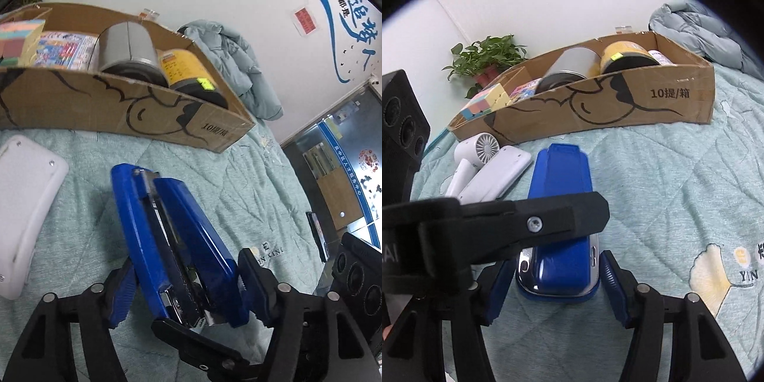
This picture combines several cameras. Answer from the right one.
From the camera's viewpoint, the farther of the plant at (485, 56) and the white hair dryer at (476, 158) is the plant.
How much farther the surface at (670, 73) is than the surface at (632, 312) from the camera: 7.0 cm.
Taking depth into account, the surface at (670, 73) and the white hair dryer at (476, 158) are 25.9 cm apart.
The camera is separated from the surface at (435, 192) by 28.5 cm.
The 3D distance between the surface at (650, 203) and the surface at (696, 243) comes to 4.9 cm.
